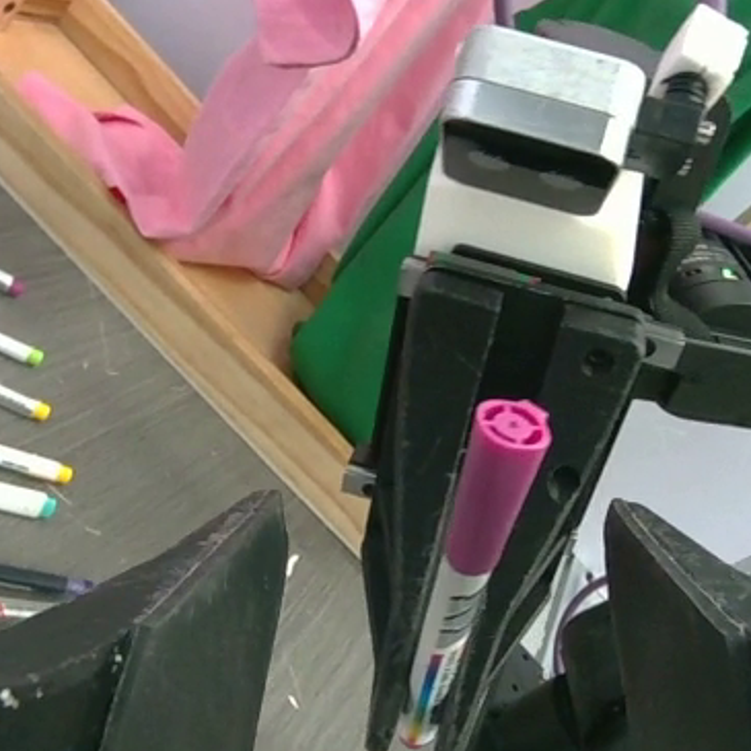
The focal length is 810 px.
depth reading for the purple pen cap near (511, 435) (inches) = 4.9
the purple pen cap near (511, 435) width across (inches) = 0.4
